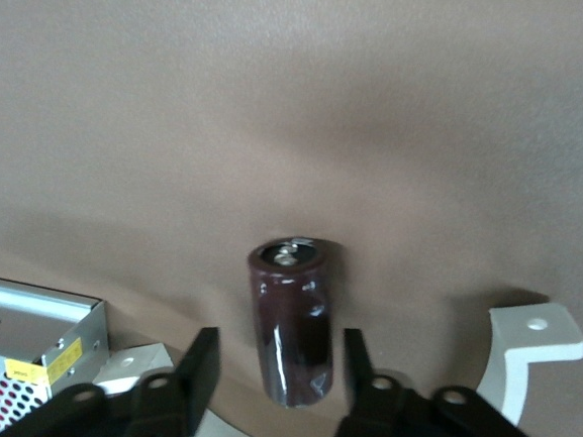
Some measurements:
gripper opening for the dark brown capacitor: 2.9 cm.
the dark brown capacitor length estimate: 6.4 cm.
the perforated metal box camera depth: 16.7 cm.
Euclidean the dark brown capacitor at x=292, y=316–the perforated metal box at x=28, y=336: 11.9 cm.
